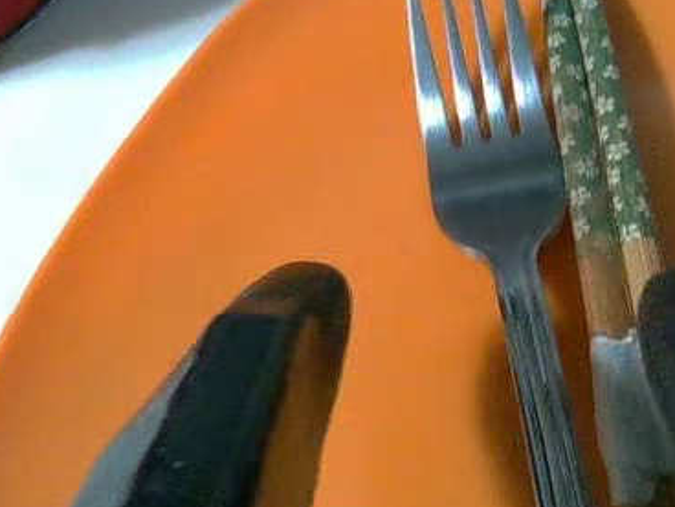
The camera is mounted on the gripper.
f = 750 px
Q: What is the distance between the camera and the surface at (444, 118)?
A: 0.144 m
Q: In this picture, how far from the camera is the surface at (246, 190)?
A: 0.154 m
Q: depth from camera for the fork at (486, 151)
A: 0.137 m
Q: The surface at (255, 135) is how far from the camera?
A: 0.159 m
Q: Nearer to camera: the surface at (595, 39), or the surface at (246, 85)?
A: the surface at (595, 39)
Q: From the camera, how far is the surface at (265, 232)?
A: 0.148 m
